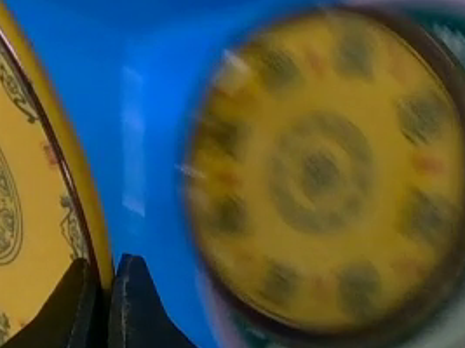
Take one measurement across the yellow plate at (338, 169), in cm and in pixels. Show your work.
Real size ≈ 14.5 cm
Edges: (297, 343), (379, 14)
Size in the image = √((379 − 297)² + (343 − 14)²) = 339 px
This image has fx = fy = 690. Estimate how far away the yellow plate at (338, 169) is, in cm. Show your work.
Depth = focal length × real size ÷ size in the image = 690 × 14.5 ÷ 339 = 29.5 cm
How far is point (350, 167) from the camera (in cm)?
28.9
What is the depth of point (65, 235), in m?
0.15
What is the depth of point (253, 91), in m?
0.33
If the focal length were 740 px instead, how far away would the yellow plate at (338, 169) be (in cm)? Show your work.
Depth = focal length × real size ÷ size in the image = 740 × 14.5 ÷ 339 = 31.7 cm
